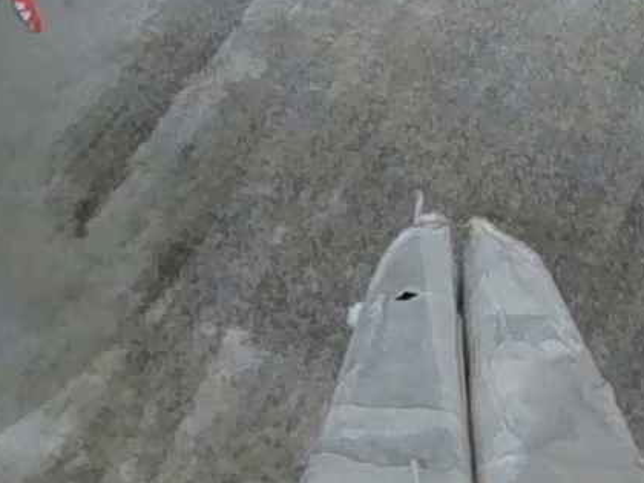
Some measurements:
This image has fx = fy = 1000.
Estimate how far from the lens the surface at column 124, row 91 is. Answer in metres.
0.933 m
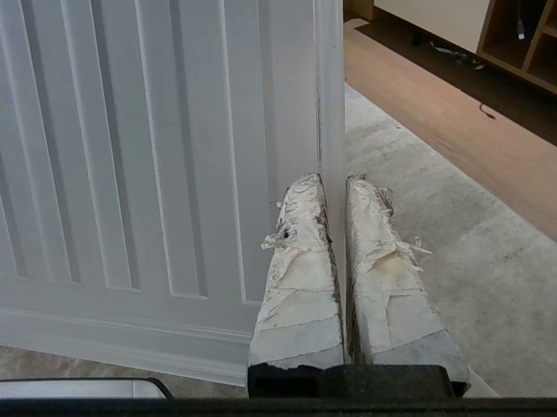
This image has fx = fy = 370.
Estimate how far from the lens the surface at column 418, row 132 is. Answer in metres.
1.137 m
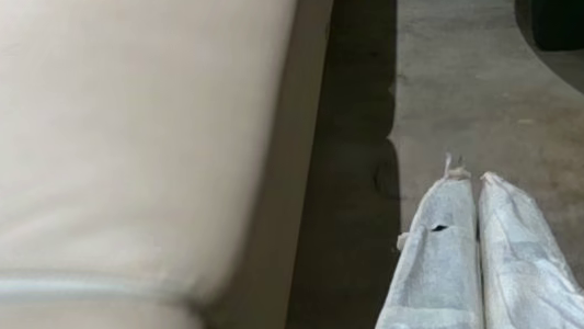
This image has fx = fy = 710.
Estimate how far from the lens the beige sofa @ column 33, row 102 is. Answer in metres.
0.611 m
